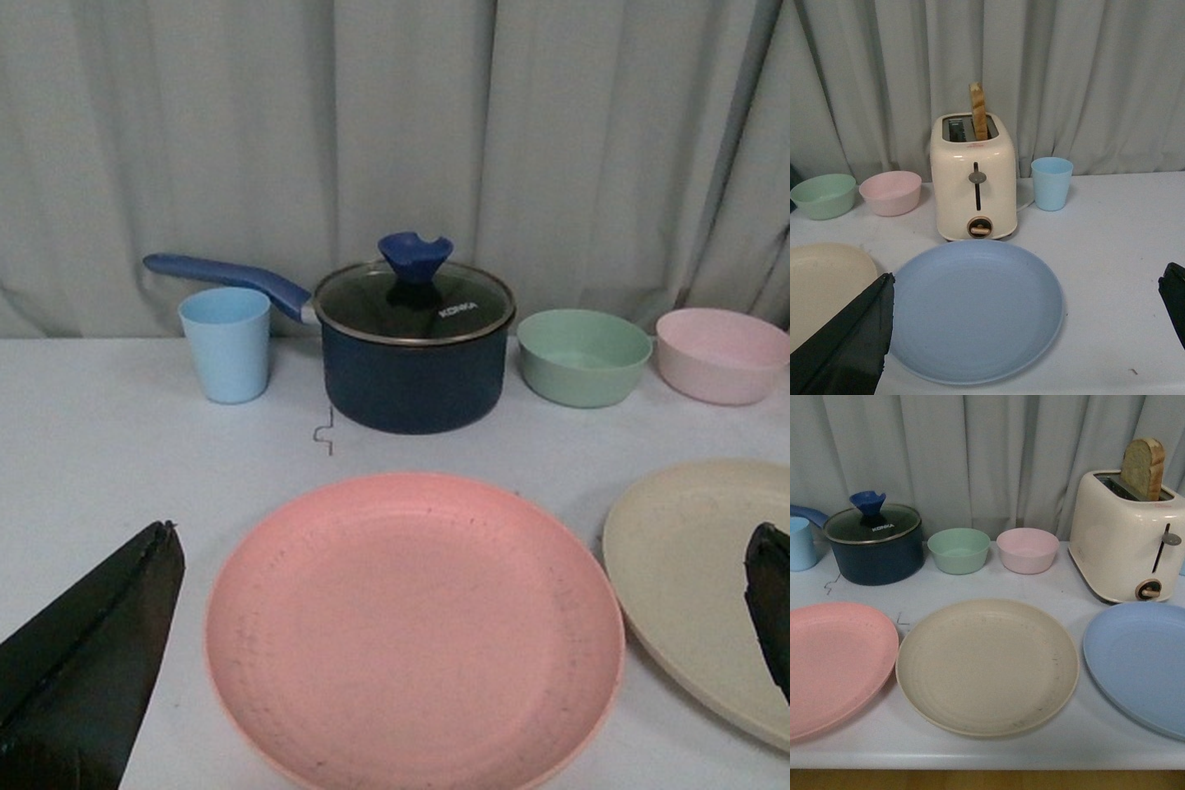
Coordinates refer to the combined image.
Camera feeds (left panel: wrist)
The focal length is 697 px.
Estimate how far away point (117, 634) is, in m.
0.081
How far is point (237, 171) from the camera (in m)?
0.604
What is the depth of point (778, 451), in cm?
56.2
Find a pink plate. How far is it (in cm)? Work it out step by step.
Position in the image: (411, 644)
Edges: (206, 631), (622, 631)
Apparent size = 622 - 206 = 416 px
Real size: about 22.5 cm
Distance = focal length * real size / apparent size = 697 * 22.5 / 416 = 37.7 cm
